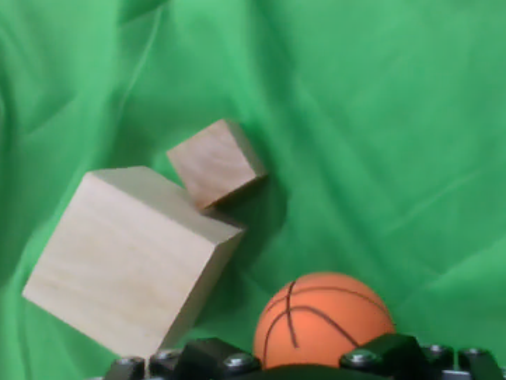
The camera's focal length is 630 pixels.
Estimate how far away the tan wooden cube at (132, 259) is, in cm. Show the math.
Actual size ≈ 7.6 cm
Opposite edges: (89, 336), (175, 184)
Apparent size = sqrt((175 - 89)^2 + (336 - 184)^2) = 175 px
Depth = focal length * actual size / apparent size = 630 * 7.6 / 175 = 27.4 cm
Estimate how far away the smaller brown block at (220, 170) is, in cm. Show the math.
Actual size ≈ 3.1 cm
Opposite edges: (198, 134), (234, 192)
Apparent size = sqrt((234 - 198)^2 + (192 - 134)^2) = 68 px
Depth = focal length * actual size / apparent size = 630 * 3.1 / 68 = 28.7 cm
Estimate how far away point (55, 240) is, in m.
0.255
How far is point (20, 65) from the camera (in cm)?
31.5
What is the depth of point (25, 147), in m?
0.315
